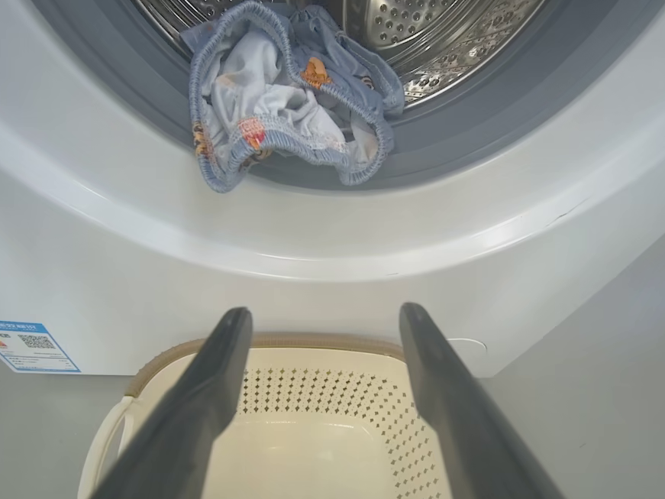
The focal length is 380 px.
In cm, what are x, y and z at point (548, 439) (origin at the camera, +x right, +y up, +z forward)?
(27.3, -24.0, 46.4)

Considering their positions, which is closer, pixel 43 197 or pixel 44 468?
pixel 43 197

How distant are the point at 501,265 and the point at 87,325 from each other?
0.359m

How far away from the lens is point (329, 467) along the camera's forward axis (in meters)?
0.411

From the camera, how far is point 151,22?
0.238 meters

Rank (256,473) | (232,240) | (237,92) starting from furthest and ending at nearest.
(256,473)
(232,240)
(237,92)

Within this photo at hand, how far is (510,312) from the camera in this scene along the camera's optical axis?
0.362 meters

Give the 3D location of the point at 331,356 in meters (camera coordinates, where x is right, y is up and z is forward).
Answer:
(-0.001, -0.105, 0.367)

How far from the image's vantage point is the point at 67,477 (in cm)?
36.4

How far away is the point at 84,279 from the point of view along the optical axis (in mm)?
282

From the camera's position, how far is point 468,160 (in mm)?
246

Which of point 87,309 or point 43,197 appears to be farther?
point 87,309

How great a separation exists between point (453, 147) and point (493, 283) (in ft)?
0.467

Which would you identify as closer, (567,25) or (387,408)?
(567,25)

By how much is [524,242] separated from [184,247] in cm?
25.4

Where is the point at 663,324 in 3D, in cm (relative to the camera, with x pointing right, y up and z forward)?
(57.8, -13.1, 63.4)

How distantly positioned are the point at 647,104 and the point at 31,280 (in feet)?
1.446

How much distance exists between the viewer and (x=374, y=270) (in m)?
0.306

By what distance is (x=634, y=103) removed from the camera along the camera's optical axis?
0.730ft

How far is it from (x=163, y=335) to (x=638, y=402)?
0.638 m

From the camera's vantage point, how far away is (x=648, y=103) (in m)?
0.222

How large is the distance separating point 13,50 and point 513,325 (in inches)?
17.31

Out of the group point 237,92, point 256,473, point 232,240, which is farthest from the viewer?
point 256,473
